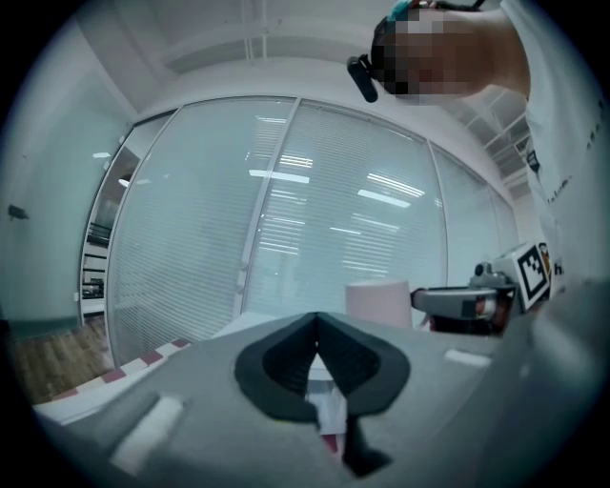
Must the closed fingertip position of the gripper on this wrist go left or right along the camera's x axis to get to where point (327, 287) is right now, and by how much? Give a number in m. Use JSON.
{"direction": "right", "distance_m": 0.076}

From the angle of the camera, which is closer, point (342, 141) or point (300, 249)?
point (300, 249)

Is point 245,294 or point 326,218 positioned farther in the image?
point 326,218

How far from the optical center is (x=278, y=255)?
0.630 m

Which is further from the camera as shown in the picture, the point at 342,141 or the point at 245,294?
the point at 342,141

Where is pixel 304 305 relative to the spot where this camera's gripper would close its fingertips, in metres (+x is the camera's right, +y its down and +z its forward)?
(-0.026, 0.220, 0.491)

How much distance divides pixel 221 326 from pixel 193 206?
0.613 meters

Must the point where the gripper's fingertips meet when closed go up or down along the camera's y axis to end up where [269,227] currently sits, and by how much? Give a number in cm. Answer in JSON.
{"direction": "up", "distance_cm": 12.8}

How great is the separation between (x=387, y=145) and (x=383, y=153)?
119 millimetres

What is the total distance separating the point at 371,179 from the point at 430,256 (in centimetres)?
58.4

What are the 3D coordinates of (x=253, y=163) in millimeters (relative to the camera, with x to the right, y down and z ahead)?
(-304, -438, 698)

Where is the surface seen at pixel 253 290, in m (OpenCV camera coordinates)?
(-0.243, 0.205, 0.588)

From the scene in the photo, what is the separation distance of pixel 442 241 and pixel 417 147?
2.628ft

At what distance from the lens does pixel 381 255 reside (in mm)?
678

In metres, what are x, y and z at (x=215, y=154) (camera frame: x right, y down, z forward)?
(-0.555, -0.531, 0.692)

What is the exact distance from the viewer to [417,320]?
24.14 inches

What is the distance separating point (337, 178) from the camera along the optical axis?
2.412 ft

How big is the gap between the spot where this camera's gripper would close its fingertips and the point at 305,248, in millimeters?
540

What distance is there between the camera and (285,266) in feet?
2.049

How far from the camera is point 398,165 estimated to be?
81.0cm

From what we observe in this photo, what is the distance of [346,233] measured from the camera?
68.2 cm

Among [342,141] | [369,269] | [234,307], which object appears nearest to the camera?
[234,307]

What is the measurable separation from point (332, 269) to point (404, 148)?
1075 mm

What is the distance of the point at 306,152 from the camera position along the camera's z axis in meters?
0.751

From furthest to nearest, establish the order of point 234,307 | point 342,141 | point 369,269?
point 342,141 → point 369,269 → point 234,307

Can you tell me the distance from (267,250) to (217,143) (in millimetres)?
773

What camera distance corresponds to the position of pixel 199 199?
0.634 m
